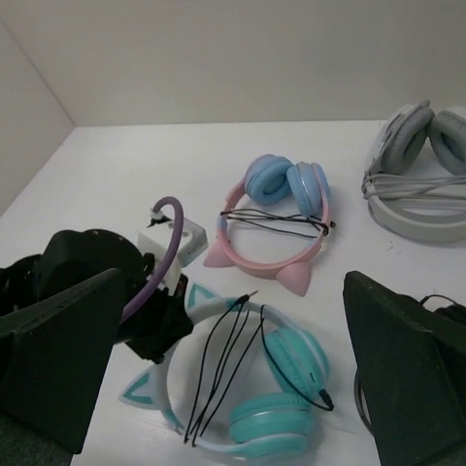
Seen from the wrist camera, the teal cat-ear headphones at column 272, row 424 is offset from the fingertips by 3 centimetres to the right.
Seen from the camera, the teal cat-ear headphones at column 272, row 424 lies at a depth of 38 centimetres.
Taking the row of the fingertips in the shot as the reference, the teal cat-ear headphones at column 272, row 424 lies below it.
